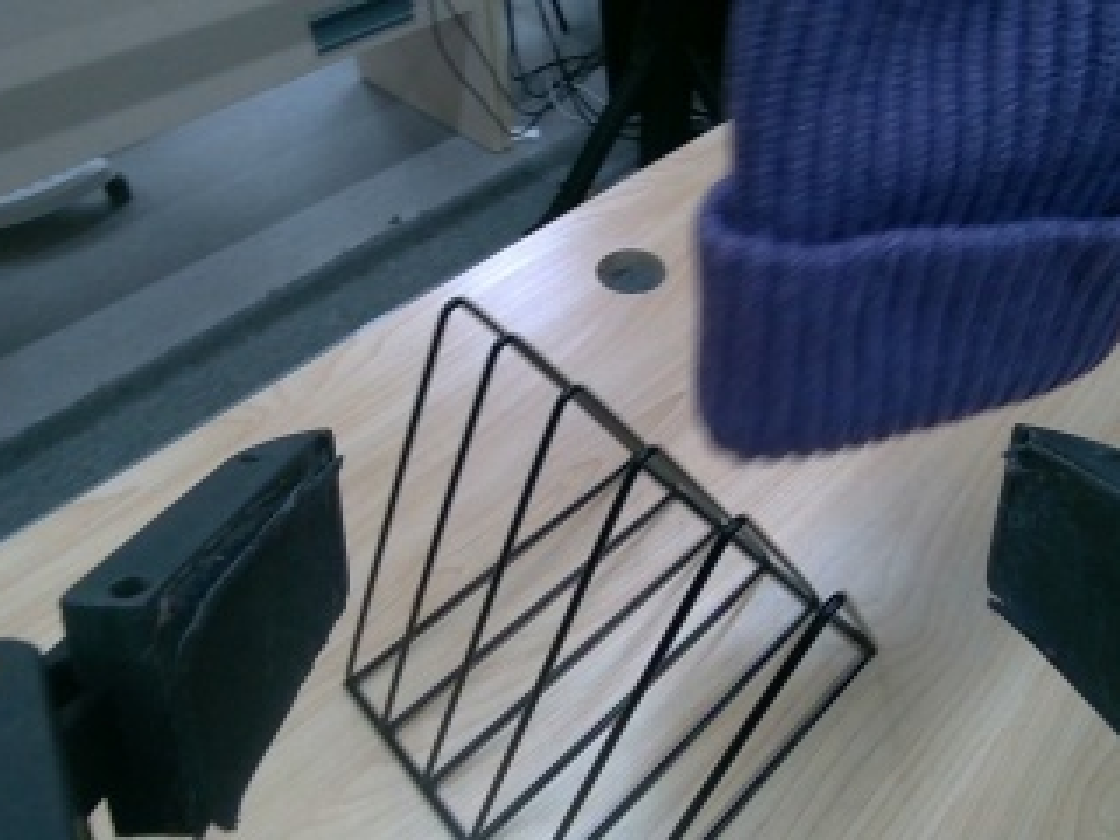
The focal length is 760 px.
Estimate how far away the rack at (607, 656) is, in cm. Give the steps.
True size ~ 22.8 cm
Edge pixels: (389, 506), (750, 794)
Size in pixels = sqrt((750 - 389)**2 + (794 - 506)**2) = 462 px
Distance = focal length * true size / size in pixels = 760 * 22.8 / 462 = 37.5 cm
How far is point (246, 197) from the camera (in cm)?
161.5
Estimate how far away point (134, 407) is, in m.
1.24
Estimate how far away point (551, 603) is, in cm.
37.4
